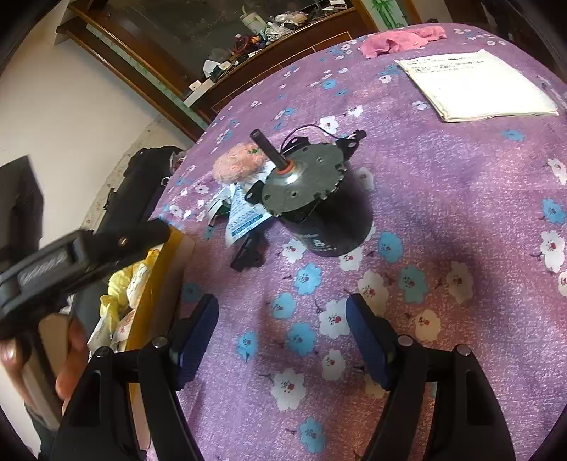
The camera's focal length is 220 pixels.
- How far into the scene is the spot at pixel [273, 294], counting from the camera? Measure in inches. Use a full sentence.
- The estimated depth of the spot at pixel [273, 294] from the camera is 6.2 inches.
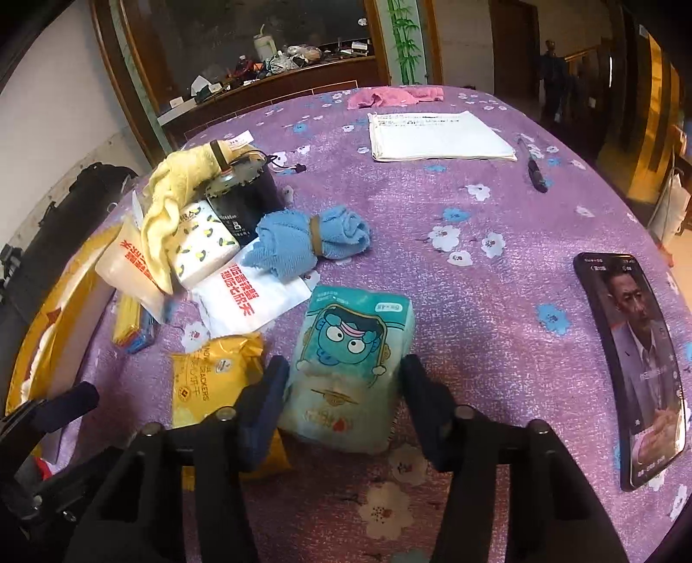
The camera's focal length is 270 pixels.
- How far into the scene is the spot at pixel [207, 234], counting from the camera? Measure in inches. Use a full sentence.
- The estimated depth of the spot at pixel [207, 234] from the camera is 7.3 inches.
